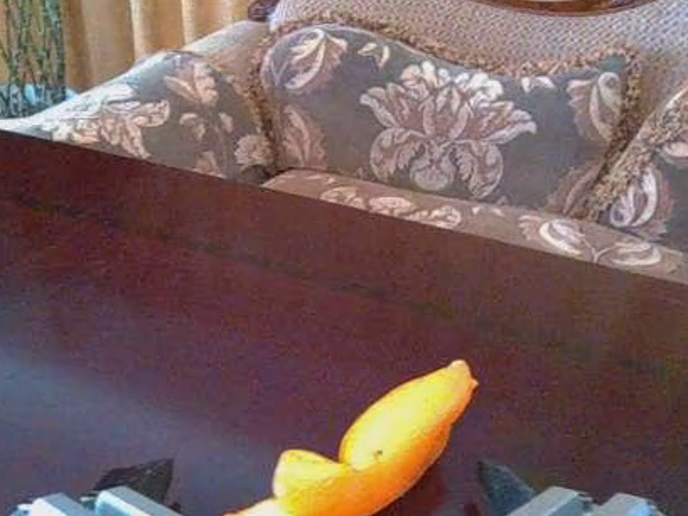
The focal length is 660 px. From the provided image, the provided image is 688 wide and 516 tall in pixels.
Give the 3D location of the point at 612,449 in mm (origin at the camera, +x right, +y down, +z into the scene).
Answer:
(96, 69, 237)

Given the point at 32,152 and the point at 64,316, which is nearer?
the point at 64,316

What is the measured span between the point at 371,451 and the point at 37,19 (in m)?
2.007

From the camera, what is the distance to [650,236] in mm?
1161

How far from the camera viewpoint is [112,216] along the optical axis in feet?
1.181

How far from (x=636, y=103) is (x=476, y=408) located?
3.733ft

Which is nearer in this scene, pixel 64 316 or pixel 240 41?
pixel 64 316

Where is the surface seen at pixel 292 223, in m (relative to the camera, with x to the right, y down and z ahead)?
(-0.028, -0.018, 0.364)

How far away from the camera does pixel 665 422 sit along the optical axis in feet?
0.819

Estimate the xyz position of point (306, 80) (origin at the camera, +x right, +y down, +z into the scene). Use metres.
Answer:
(-0.074, -0.337, 1.295)

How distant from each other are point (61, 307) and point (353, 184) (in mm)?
1036

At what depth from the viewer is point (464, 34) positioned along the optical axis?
1.378 meters

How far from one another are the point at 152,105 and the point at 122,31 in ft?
4.558

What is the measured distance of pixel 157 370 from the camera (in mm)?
258

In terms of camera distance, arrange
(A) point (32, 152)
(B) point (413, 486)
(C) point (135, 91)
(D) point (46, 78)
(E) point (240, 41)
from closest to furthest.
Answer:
(B) point (413, 486), (A) point (32, 152), (C) point (135, 91), (E) point (240, 41), (D) point (46, 78)

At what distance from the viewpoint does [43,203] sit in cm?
37.1

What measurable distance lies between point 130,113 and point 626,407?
102.1 centimetres

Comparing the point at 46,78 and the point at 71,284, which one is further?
the point at 46,78

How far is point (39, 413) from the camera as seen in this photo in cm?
23.3

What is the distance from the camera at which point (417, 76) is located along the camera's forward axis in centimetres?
128.1

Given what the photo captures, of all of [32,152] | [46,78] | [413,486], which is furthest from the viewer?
[46,78]

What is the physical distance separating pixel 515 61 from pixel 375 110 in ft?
0.945

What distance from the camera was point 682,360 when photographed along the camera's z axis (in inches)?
10.98
